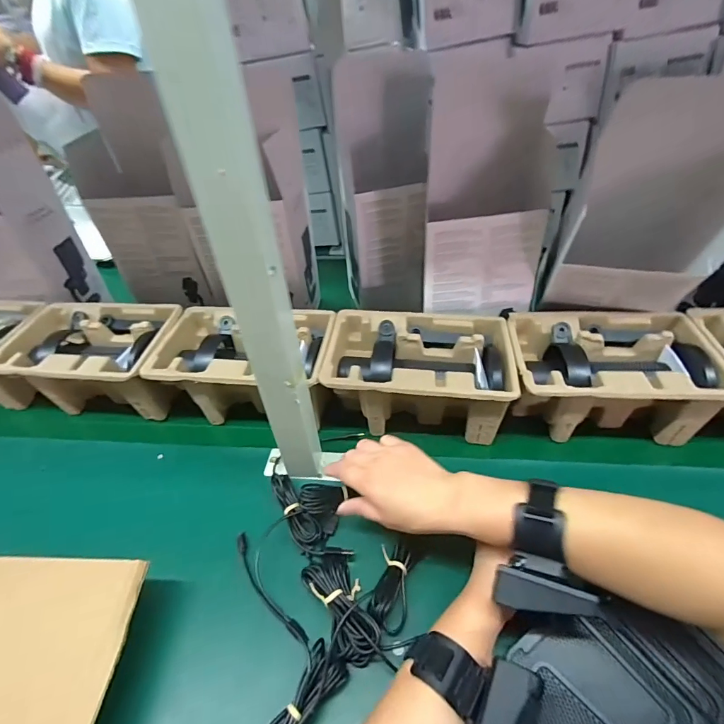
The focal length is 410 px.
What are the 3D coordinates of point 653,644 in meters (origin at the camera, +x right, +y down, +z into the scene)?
(0.237, 0.230, 0.331)

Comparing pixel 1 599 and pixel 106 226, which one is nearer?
pixel 1 599

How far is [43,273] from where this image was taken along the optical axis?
2.117 ft

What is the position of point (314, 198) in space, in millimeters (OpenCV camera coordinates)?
(-96, -335, 832)

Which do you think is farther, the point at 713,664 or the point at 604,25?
the point at 604,25

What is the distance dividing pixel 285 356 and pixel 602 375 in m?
0.351

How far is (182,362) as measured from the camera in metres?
0.515

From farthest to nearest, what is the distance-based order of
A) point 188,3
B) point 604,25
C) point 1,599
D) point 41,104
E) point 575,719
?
1. point 41,104
2. point 604,25
3. point 1,599
4. point 575,719
5. point 188,3

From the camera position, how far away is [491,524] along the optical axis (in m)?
0.324

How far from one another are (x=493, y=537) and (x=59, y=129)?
133.5 centimetres

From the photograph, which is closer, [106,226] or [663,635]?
[663,635]

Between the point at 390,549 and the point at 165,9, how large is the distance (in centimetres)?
44.1

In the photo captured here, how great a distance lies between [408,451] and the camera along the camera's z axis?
39.8cm

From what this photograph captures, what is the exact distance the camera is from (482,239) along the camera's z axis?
50.1 centimetres

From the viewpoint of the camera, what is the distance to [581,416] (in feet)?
1.596

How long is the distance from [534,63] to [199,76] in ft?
2.154

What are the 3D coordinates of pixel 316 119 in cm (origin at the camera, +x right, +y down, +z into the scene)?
(-8.5, -44.9, 75.4)

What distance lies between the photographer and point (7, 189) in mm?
579

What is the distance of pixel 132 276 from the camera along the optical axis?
691 mm

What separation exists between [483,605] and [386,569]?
0.102m

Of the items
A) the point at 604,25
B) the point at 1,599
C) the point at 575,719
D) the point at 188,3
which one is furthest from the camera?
the point at 604,25

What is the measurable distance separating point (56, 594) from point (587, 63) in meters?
1.044

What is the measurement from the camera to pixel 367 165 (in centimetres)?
64.1
